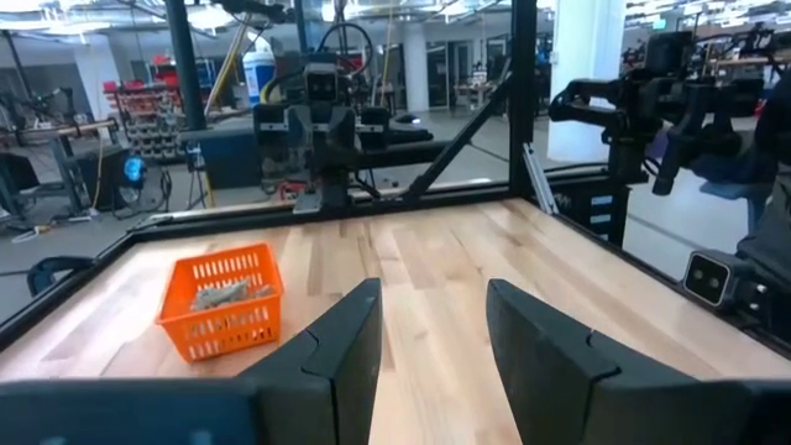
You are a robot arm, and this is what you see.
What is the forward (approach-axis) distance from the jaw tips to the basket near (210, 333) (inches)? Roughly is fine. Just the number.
9

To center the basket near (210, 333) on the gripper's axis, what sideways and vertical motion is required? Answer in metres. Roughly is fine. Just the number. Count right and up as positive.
[-0.19, -0.17]

